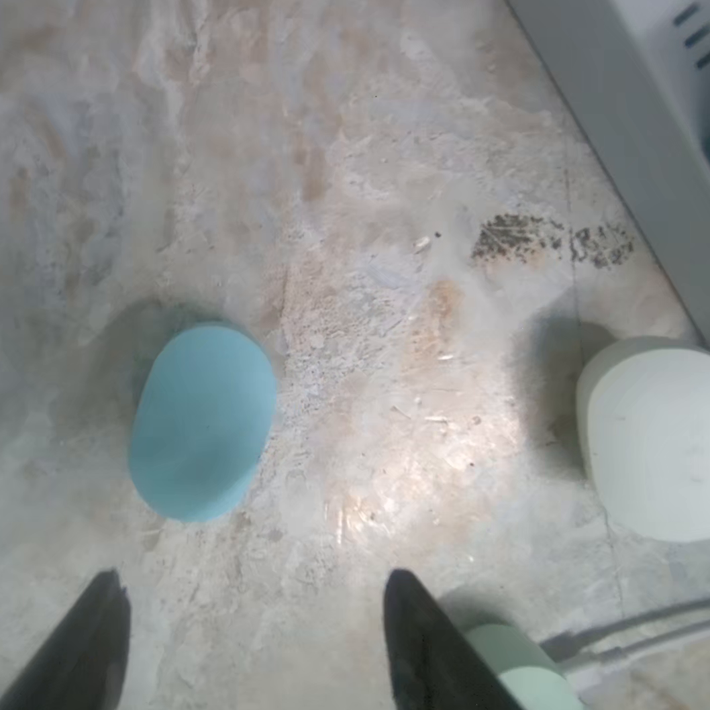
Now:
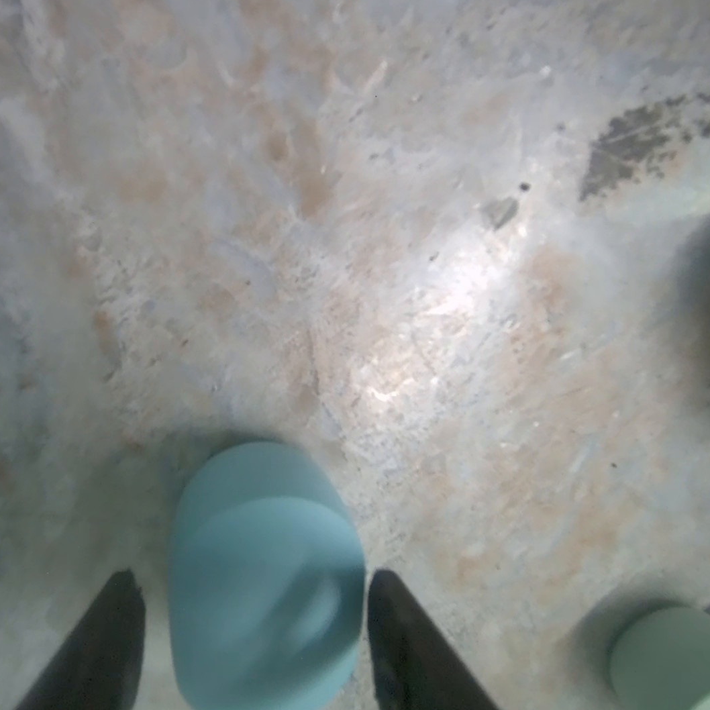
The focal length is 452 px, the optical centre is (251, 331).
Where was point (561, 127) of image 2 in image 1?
[465, 208]
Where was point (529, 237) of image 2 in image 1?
[436, 267]
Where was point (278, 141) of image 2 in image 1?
[302, 154]
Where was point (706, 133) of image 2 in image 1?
[554, 246]
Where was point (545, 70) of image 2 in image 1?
[460, 173]
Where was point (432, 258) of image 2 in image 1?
[373, 256]
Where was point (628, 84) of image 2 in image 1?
[508, 199]
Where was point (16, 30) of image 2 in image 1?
[189, 52]
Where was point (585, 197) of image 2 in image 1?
[474, 256]
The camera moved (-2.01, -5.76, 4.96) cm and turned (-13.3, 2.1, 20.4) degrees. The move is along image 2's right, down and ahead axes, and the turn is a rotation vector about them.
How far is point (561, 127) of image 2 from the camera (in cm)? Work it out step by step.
Same point in image 1: (465, 208)
Lens distortion: small, but non-square pixels can throw off triangulation
Depth ≈ 9.4 cm
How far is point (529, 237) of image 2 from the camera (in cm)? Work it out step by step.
Same point in image 1: (436, 267)
Lens distortion: small
Corrected for the turn = (436, 267) rotated by (13.3, -2.1, -20.4) degrees = (376, 94)
Disparity in x = 376 − 529 = -153 px
Pixels from centre = 376 − 251 = 125 px
Depth = (focal length × move right − pixels from centre × move ahead) / disparity = (452 × (-2.01) − 125 × 4.96) / (-153) = (-908.52 − 620) / (-153) = -1528.52 / (-153) = 10.0 cm
